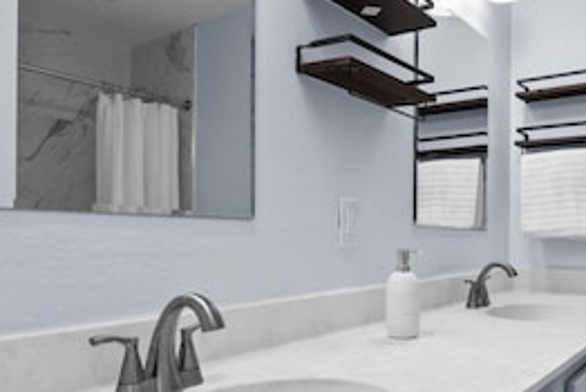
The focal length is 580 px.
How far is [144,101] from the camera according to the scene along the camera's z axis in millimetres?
1078

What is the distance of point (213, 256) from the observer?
1.19 m

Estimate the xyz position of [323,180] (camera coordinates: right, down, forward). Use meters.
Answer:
(0.09, -0.04, 1.50)

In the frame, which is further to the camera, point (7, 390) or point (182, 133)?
point (182, 133)

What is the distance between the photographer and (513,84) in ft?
8.36

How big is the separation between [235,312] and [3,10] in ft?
2.10

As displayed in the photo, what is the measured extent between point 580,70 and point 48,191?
2.15 meters

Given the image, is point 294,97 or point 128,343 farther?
point 294,97

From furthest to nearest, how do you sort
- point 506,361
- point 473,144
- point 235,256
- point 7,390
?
point 473,144 → point 235,256 → point 506,361 → point 7,390

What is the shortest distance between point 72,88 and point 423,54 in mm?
1262

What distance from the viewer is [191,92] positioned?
45.9 inches

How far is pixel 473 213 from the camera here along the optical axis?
2128 millimetres

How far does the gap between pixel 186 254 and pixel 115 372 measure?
0.85 ft

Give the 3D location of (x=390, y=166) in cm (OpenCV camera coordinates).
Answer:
(31, -8, 176)

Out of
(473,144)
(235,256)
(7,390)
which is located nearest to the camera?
(7,390)

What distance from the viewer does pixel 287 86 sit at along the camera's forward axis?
1.40m

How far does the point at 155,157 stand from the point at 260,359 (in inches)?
17.0

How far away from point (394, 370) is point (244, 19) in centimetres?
79

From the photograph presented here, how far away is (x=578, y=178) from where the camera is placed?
7.12 feet

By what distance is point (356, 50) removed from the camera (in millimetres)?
1436

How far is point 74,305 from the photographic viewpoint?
966 mm

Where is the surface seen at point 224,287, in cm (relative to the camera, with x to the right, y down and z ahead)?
(-13, 19, 121)

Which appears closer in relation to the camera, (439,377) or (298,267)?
(439,377)
